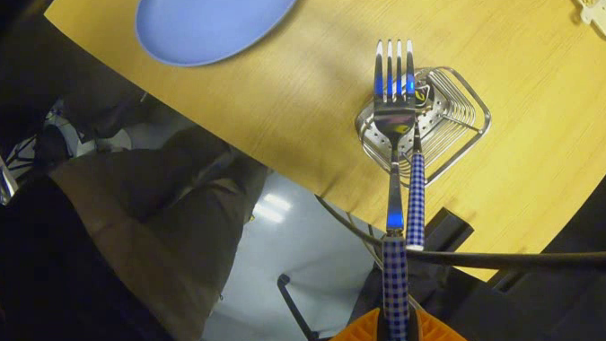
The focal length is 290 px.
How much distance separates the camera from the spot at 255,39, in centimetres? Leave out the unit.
27.8
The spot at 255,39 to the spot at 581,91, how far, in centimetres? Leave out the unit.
41.3
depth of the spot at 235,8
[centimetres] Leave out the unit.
28.1
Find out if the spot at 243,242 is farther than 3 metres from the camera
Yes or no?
no
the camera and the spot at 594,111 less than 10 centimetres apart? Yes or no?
no
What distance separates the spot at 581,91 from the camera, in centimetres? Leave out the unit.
24.9
